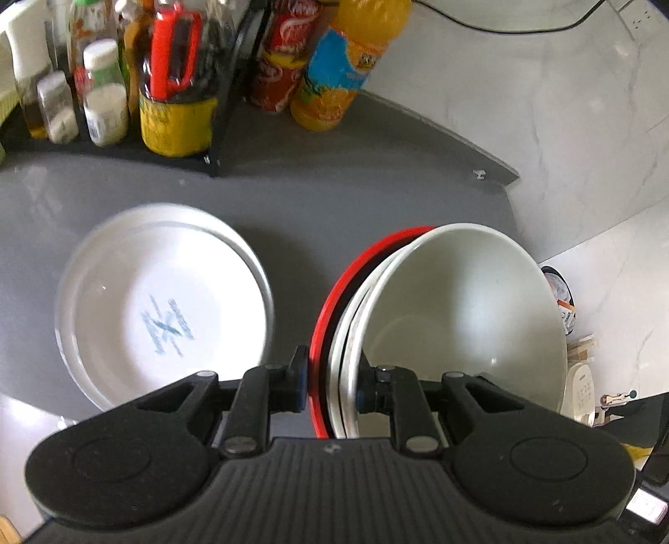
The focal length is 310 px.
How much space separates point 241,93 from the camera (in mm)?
399

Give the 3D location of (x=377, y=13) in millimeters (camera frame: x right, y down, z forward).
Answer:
(50, -290, 249)

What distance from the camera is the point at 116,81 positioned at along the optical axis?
0.23 metres

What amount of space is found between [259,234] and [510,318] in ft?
0.87

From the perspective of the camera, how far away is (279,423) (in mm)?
275

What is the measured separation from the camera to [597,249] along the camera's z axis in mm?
786

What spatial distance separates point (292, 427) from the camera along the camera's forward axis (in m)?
0.28

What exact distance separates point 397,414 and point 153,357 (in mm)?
253

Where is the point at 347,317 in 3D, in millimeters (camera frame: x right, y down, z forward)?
(6, 17, 129)

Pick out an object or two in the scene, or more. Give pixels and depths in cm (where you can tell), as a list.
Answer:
- black wire rack [221, 107]
- grey counter [376, 188]: 43.7 cm
- plain white bowl [460, 301]: 18.5 cm

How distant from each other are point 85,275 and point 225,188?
189 mm

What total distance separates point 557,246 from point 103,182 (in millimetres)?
1233

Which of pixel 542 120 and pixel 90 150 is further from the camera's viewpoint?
pixel 542 120

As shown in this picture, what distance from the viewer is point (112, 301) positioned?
0.24 m

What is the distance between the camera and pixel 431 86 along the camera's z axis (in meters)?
0.42

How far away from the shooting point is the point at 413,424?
66 mm

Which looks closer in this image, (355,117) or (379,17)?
(379,17)
